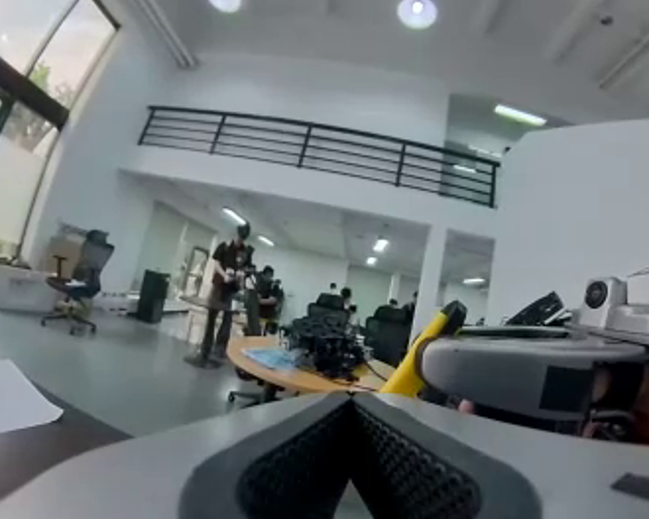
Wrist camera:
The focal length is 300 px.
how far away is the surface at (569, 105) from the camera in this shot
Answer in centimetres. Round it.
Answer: Maybe 398 centimetres.
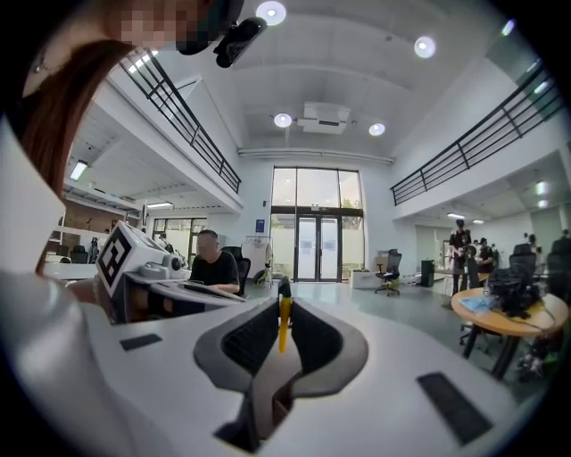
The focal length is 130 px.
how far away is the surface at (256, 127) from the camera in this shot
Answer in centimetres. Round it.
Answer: Maybe 419 centimetres.
